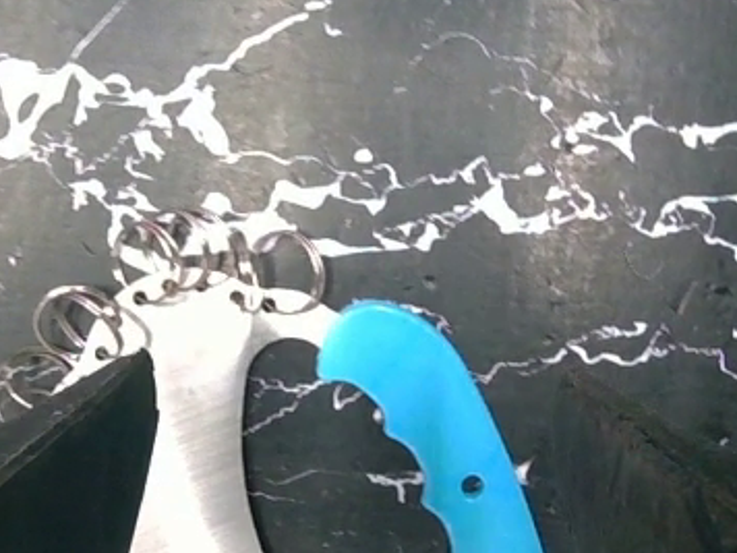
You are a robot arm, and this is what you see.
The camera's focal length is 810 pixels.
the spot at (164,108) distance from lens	0.223 meters
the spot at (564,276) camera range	0.225 meters
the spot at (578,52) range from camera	0.221 meters
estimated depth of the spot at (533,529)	0.225 meters
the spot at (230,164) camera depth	0.224 meters
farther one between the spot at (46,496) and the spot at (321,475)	the spot at (321,475)
